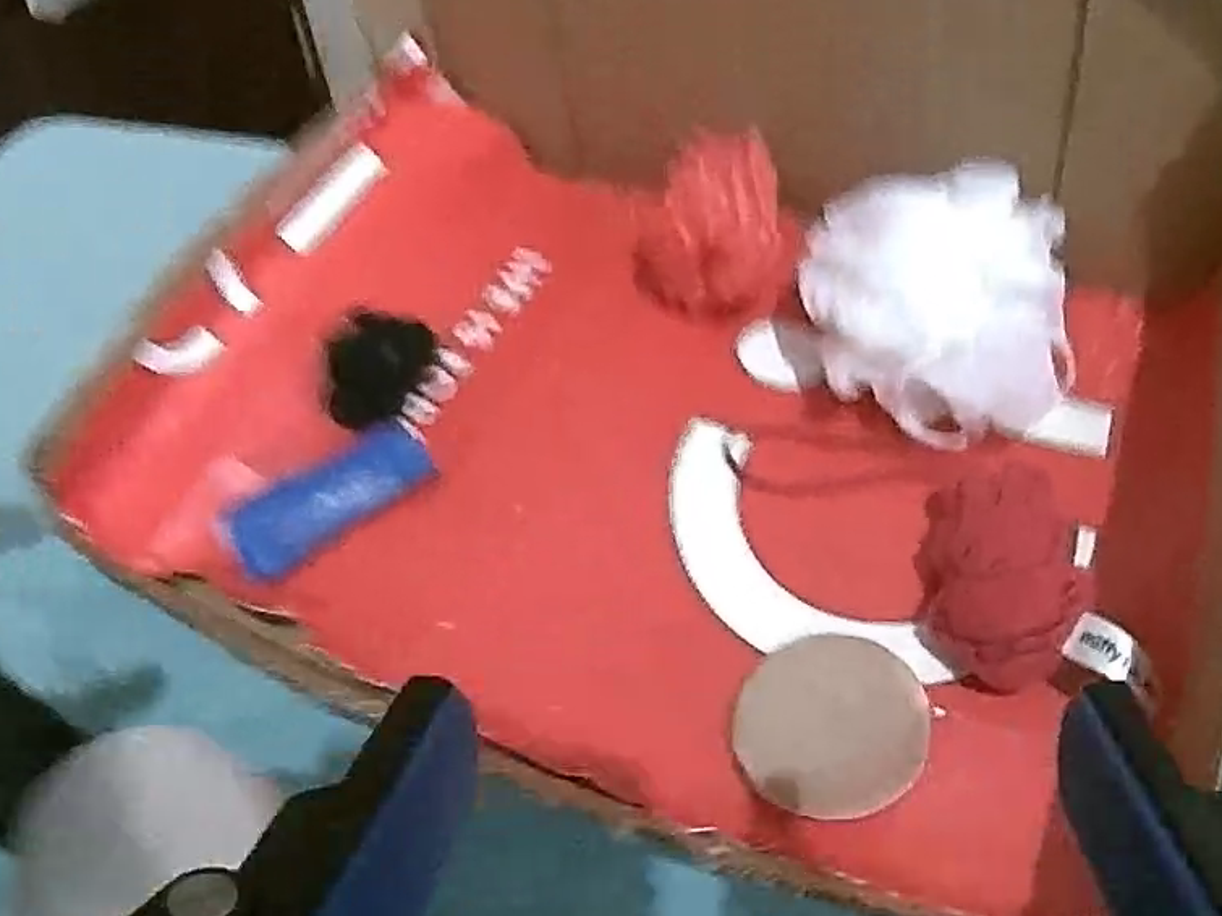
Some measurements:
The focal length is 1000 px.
[INFO] true width of the tan disc near [829, 725]: 55mm
[INFO] camera range to the red plush near [1005, 572]: 267mm
